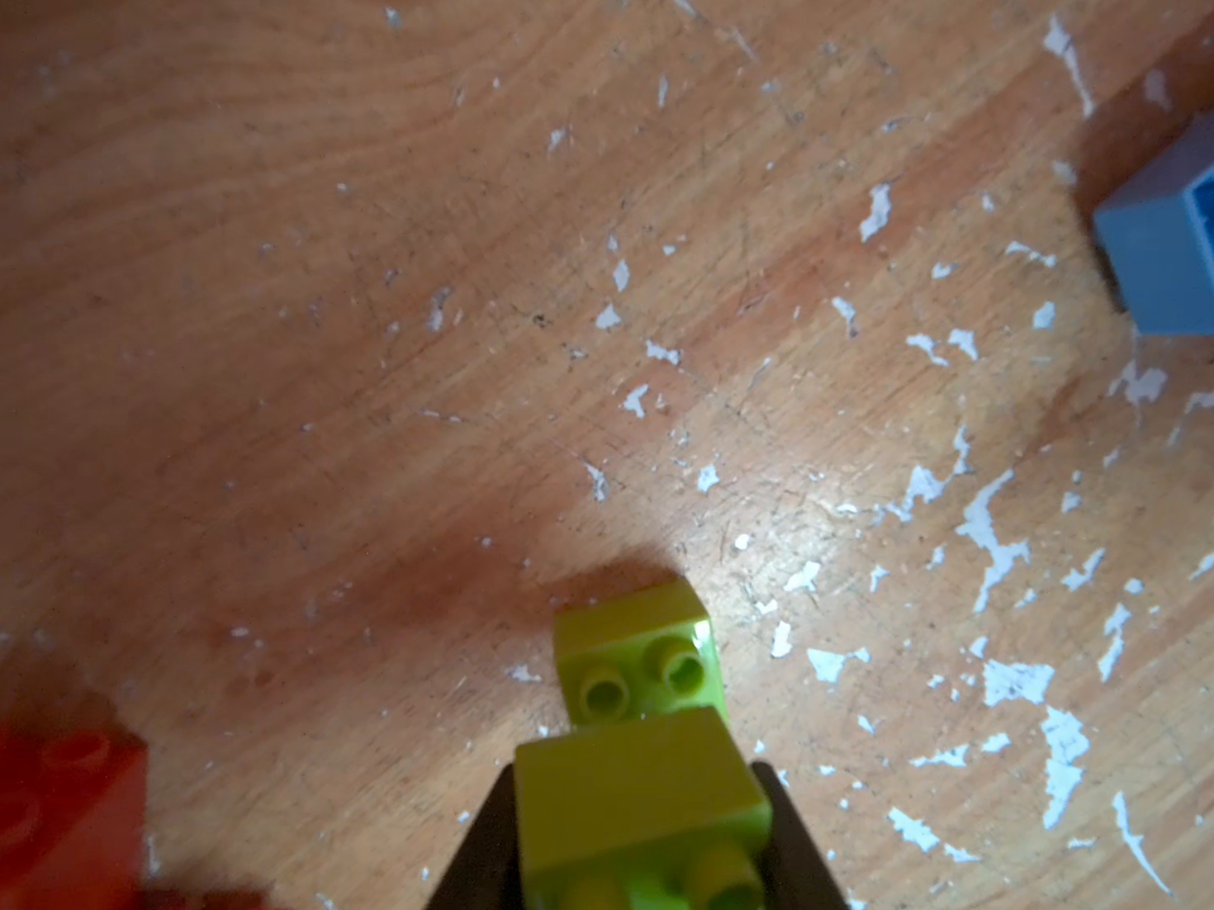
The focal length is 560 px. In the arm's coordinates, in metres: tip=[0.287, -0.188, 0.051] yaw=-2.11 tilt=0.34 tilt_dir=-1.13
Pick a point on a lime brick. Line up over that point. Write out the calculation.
Lime brick: at (655, 885)
Spot straight below the gripper: (639, 793)
Gap right in the picture ≈ -0.003 m
Gap up in the picture ≈ 0.009 m, ignoring height (the point only appears below the landing spot because of the viewpoint)
Picture right, in the arm's axes = (cos(yaw), sin(yaw)) = (cos(-2.11), sin(-2.11)) = (-0.513, -0.858)
Picture up, in the arm's axes = (-sin(yaw), cos(yaw)) = (0.858, -0.513)
Move = gap right · picture right + gap up · picture up = -0.003 · (-0.513, -0.858) + 0.009 · (0.858, -0.513) = (0.009, -0.002) m
Goal = tip + move = (0.287, -0.188) + (0.009, -0.002) = (0.296, -0.190) m
Length of the move = √(0.009² + (-0.002)²) = 0.009 m
Lined up already (within 0.02 m)? 0.009 < 0.02, so yes
